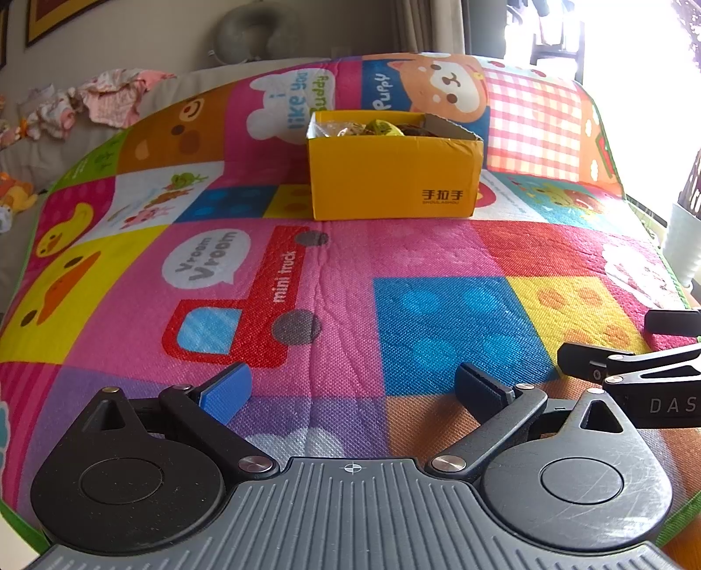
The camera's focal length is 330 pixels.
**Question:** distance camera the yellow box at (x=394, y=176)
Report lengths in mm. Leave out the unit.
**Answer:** 270

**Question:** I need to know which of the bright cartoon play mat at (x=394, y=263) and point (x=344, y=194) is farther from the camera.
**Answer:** point (x=344, y=194)

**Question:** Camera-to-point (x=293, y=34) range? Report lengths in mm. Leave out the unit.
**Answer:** 889

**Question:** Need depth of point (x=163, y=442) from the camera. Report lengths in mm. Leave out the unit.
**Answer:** 62

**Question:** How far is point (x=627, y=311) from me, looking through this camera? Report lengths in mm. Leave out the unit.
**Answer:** 191

